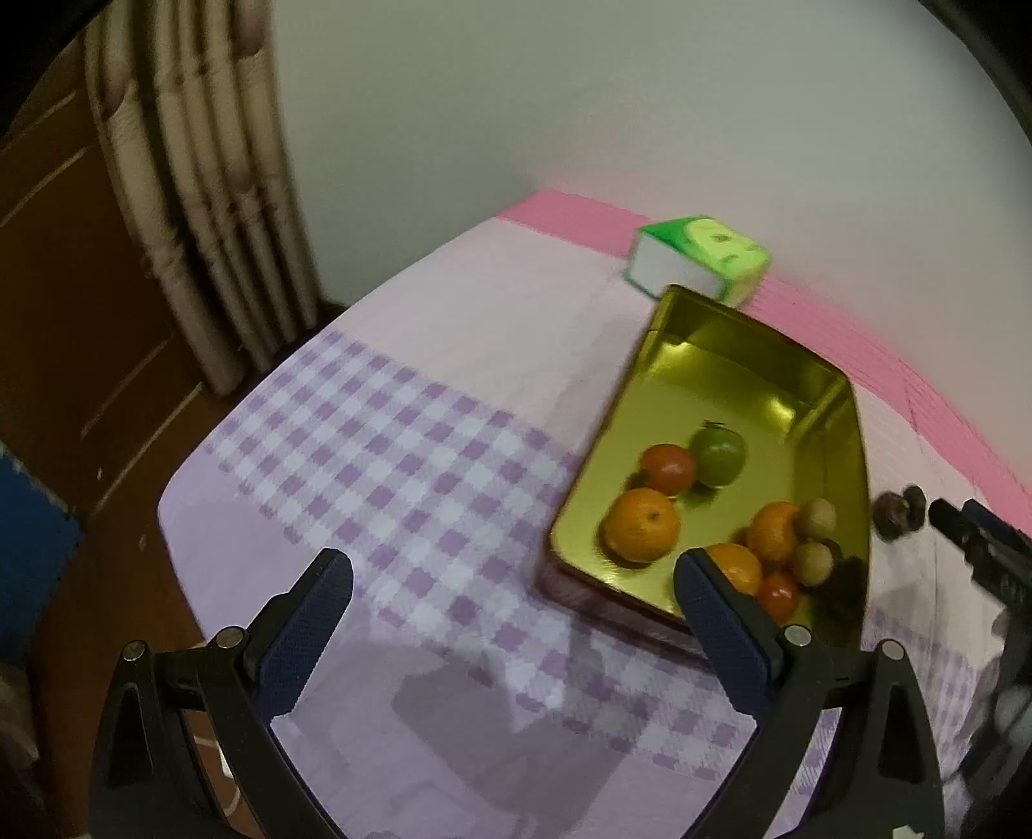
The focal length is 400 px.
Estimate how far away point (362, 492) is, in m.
0.212
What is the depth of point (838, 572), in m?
0.164
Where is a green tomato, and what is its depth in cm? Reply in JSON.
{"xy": [718, 450], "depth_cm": 20.6}
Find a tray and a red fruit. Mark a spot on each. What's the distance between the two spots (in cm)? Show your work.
Tray: pixel (704, 362), depth ≈ 29.1 cm
Red fruit: pixel (668, 467), depth ≈ 20.1 cm
Difference across the image ≈ 10.4 cm
Depth difference = 29.1 - 20.1 = 9.0 cm
Distance = √(difference across the image² + depth difference²) = √(10.4² + 9.0²) = 13.8 cm
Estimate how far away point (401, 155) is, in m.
0.558
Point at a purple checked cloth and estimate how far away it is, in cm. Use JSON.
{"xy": [460, 706], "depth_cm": 15.3}
